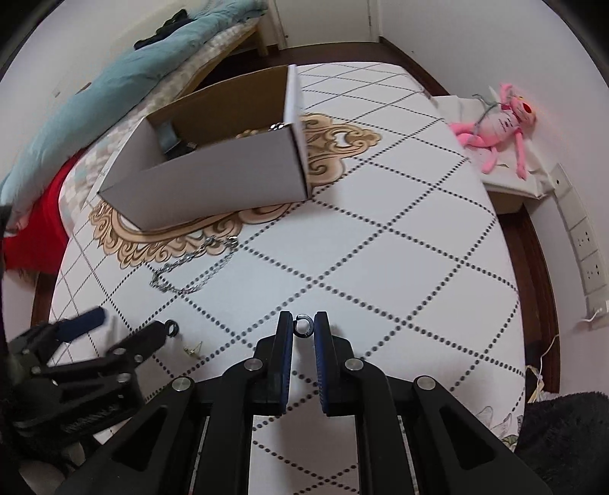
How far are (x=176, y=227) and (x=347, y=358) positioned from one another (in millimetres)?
183

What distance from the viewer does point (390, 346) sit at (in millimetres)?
124

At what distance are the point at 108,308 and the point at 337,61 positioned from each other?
5.911ft

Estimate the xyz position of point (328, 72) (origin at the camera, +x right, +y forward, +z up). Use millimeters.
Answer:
(39, 273, 284)

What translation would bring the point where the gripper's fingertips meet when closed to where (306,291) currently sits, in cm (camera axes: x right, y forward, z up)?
(0.1, 1.8, 1.6)

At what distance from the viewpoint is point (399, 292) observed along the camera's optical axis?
13.6 centimetres

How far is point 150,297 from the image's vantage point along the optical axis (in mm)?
165

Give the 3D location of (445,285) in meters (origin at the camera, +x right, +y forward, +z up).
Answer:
(0.093, 0.132, -0.017)

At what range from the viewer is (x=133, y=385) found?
76mm

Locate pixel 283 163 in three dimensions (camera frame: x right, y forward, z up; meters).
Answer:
(-0.012, 0.139, 0.060)

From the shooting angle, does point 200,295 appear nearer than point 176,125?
Yes

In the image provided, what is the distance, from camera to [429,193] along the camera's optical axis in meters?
0.160

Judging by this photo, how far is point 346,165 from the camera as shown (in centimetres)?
18.4

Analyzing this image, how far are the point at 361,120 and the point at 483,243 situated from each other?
0.168 meters

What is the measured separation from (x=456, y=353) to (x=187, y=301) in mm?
189

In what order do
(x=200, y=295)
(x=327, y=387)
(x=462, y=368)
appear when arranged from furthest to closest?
(x=200, y=295) → (x=462, y=368) → (x=327, y=387)

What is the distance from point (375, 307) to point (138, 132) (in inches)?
10.82

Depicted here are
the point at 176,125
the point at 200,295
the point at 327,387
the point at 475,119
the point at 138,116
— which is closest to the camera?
the point at 327,387

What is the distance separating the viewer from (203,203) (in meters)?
0.169

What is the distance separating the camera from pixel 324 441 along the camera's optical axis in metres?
0.107

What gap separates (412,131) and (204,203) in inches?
8.16

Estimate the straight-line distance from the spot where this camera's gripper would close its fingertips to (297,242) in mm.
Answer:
58

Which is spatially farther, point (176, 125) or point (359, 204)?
point (176, 125)

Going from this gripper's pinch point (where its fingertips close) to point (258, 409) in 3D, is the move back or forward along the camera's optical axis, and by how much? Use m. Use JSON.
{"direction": "back", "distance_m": 0.067}

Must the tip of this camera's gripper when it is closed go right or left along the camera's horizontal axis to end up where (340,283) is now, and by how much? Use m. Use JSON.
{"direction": "right", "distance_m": 0.022}

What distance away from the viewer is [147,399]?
0.130m
